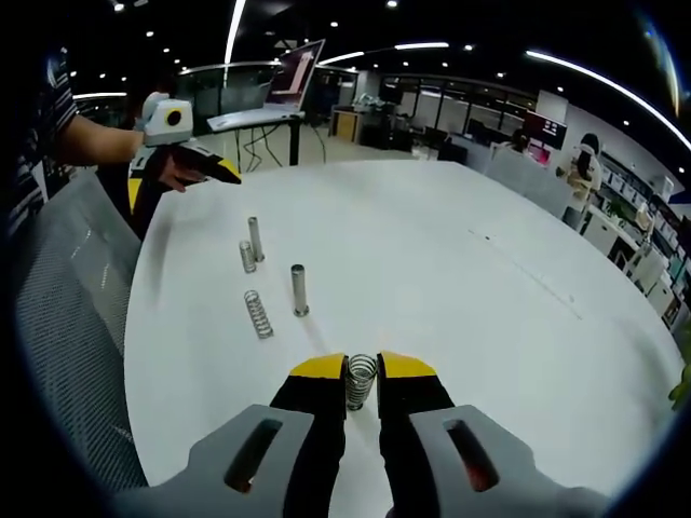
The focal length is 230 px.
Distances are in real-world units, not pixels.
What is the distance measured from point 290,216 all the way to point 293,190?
4.72 inches

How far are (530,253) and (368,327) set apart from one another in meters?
0.41

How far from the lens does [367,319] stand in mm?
222

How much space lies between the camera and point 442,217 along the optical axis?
441mm

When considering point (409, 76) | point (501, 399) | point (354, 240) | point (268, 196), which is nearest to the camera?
point (501, 399)

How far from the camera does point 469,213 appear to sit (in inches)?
19.26

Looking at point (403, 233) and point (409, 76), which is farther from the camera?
point (409, 76)

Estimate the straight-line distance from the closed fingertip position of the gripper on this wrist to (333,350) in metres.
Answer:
0.07

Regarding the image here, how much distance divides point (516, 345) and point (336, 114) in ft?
17.85

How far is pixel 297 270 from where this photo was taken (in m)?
0.18

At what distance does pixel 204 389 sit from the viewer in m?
0.14

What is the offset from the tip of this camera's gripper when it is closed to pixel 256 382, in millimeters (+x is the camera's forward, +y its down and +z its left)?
(28, 42, 84)

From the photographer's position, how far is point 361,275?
0.27 metres

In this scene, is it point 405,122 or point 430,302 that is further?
point 405,122

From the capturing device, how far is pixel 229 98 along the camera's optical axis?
3706mm

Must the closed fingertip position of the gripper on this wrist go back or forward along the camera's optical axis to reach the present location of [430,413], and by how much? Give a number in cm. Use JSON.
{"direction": "back", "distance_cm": 7.1}

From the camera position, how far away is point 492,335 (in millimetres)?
214

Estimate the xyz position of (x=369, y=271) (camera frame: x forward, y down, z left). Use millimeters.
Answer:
(282, 20, -19)

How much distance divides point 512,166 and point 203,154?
1192 mm

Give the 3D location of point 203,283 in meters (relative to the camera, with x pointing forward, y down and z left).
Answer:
(0.227, 0.033, 0.178)

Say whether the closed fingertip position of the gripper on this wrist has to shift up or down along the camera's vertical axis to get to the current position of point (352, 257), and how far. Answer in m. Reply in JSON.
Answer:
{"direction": "up", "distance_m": 0.059}

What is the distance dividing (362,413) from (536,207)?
975 millimetres

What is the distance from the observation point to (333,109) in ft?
14.78

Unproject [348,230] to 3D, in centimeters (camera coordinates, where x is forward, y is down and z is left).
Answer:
(35.4, -3.9, 1.0)

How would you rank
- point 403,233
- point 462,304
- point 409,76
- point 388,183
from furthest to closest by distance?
point 409,76 > point 388,183 > point 403,233 > point 462,304

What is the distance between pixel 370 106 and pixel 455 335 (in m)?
5.49

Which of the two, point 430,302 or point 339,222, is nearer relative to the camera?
point 430,302
